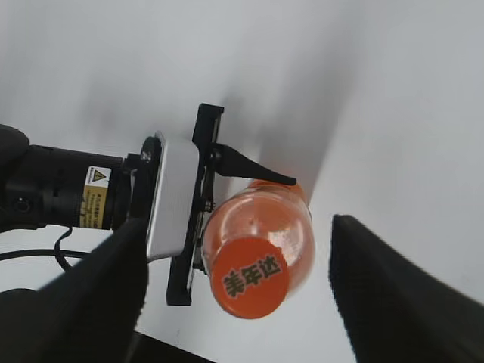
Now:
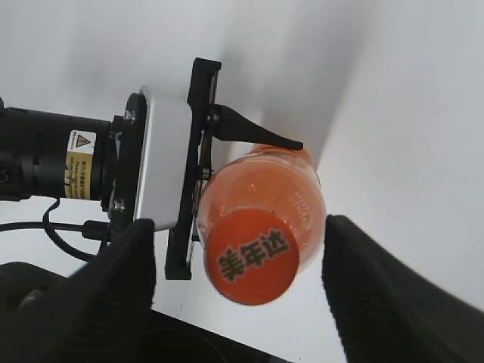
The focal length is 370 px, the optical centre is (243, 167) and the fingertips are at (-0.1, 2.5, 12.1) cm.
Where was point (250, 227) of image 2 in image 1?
[249, 252]
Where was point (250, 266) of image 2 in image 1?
[249, 285]
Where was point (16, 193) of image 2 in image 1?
[34, 222]
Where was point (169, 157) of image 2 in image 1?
[179, 192]
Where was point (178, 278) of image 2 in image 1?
[179, 304]
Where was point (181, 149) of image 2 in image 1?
[189, 184]
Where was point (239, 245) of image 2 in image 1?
[240, 267]
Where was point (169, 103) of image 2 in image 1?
[180, 145]
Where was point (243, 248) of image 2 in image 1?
[244, 270]
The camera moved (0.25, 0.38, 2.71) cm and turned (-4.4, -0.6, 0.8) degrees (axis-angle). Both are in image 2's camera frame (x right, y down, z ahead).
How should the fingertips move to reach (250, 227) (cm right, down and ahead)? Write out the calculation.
Same point in image 1: (249, 252)
Lens distortion: small
Corrected for the turn = (249, 252) rotated by (4.4, 0.6, -0.8) degrees = (254, 222)
Parallax in y = 222 - 227 = -5 px, too small to triangulate
Estimated depth ≈ 11.3 cm
Right of the camera = (x - centre x) * depth / focal length = (250 - 243) * 11.3 / 370 = 0.2 cm
Down from the camera = (y - centre y) * depth / focal length = (227 - 167) * 11.3 / 370 = 1.8 cm
From the fingertips = (right, down, depth) - fingertips = (0.2, 1.8, 11.3) - (-0.1, 2.5, 12.1) = (0.3, -0.7, -0.8) cm
Between the fingers? yes
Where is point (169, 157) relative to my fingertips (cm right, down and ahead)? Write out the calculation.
Same point in image 1: (179, 192)
Lens distortion: small
Corrected for the turn = (179, 192) rotated by (4.4, 0.6, -0.8) degrees = (183, 164)
Parallax in x = 183 - 169 = 14 px
Pixels from centre = 183 - 243 = -60 px
Depth = (focal length * move right - pixels from centre * move ahead) / parallax = (370 * 0.25 - (-60) * 2.71) / 14 = (92.5 - (-162.6)) / 14 = 255.1 / 14 = 18.2 cm
Right of the camera = (x - centre x) * depth / focal length = (169 - 243) * 18.2 / 370 = -3.6 cm
Down from the camera = (y - centre y) * depth / focal length = (157 - 167) * 18.2 / 370 = -0.5 cm
From the fingertips = (right, down, depth) - fingertips = (-3.6, -0.5, 18.2) - (-0.1, 2.5, 12.1) = (-3.5, -3.0, 6.1) cm
Between the fingers? no
